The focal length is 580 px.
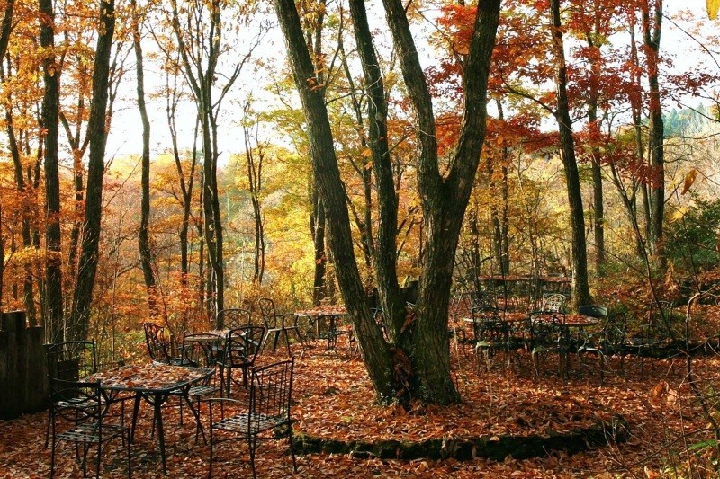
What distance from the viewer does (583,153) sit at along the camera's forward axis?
11.2 m

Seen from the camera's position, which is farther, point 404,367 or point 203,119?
point 203,119

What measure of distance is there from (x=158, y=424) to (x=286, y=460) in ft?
3.95

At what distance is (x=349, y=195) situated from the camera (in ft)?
50.4

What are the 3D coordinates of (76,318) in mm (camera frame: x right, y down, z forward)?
(-4130, 1156, 8484)

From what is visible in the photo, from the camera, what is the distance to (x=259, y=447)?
5566 mm

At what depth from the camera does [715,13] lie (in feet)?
3.76

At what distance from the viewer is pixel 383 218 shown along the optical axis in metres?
6.40

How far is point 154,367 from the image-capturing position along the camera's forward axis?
18.0ft

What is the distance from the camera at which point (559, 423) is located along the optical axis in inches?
216

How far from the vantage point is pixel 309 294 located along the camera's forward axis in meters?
15.9

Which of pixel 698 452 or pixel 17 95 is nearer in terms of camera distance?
pixel 698 452

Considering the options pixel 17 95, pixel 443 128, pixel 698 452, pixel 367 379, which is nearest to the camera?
pixel 698 452

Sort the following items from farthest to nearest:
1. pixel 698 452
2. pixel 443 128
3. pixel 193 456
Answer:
pixel 443 128 > pixel 193 456 > pixel 698 452

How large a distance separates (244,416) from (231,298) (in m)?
12.3

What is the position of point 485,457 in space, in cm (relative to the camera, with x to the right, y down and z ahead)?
(109, 191, 507)

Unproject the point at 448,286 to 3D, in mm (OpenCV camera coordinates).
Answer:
(893, 472, 5859)

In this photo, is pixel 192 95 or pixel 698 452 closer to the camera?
pixel 698 452

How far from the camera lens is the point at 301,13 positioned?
8883 mm

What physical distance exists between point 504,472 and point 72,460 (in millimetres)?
3778

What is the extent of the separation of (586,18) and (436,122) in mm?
3608

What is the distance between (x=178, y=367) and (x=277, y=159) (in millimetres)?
10721

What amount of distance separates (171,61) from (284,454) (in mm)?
11071
